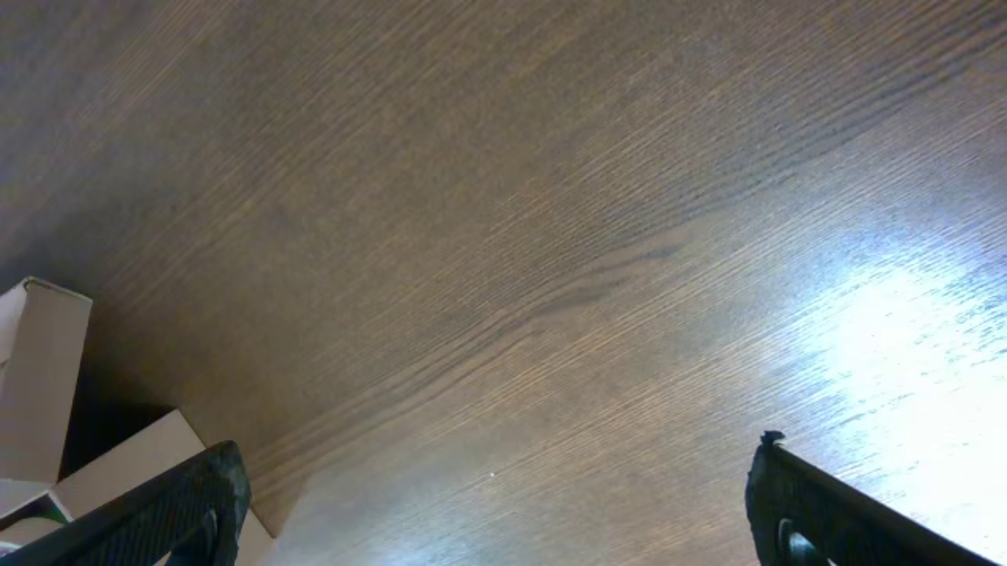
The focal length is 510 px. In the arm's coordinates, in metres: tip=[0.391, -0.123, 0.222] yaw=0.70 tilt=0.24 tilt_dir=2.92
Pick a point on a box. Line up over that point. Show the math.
Box: pixel (43, 312)
Going straight down, the gripper lands at: (555, 250)
Gap right in the image: about -0.344 m
Gap up in the image: about -0.048 m
Image right, in the arm's axes = (cos(yaw), sin(yaw)) = (cos(0.70), sin(0.70)) = (0.765, 0.644)
Image up, in the arm's axes = (-sin(yaw), cos(yaw)) = (-0.644, 0.765)
Move = gap right * image right + gap up * image up = -0.344 * (0.765, 0.644) + (-0.048) * (-0.644, 0.765) = (-0.232, -0.258) m
Goal = tip + move = (0.391, -0.123) + (-0.232, -0.258) = (0.159, -0.381) m
Distance to move = sqrt((-0.232)^2 + (-0.258)^2) = 0.347 m
Already lined up (within 0.02 m)? 0.347 >= 0.02, so no
